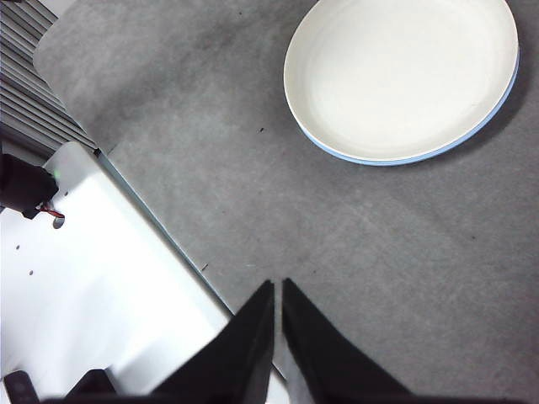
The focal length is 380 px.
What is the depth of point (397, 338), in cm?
29.3
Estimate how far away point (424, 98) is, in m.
0.345
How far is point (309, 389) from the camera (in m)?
0.077
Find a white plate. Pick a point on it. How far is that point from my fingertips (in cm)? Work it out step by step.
Where the fingertips would meet: at (279, 291), depth ≈ 12.3 cm
White plate: at (393, 80), depth ≈ 36.2 cm
Forward = object depth - fingertip depth = 36.2 - 12.3 = 23.9 cm
Right of the fingertips ≈ 11.1 cm
Down from the fingertips ≈ -14.4 cm
Distance = √(forward² + right² + down²) = √(23.9² + 11.1² + (-14.4)²) = 30.0 cm
